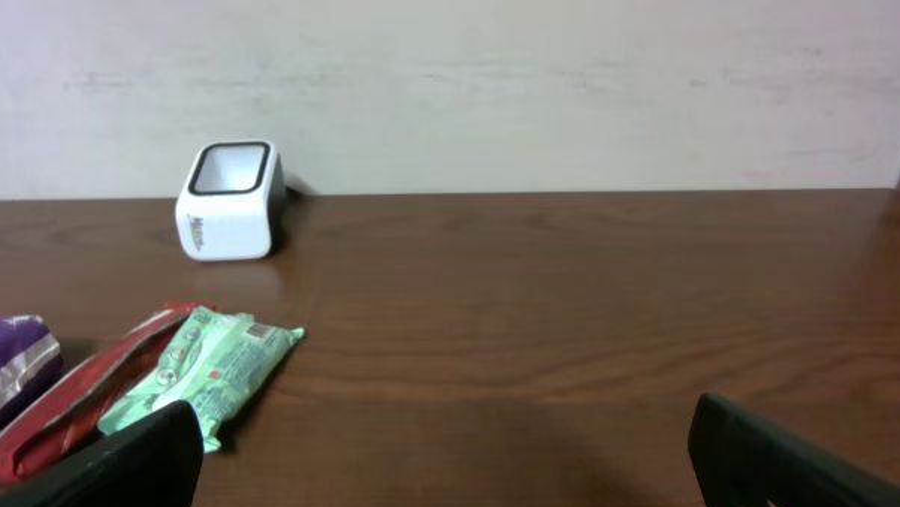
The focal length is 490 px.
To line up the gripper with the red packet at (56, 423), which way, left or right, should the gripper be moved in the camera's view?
left
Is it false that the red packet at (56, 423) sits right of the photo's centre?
yes
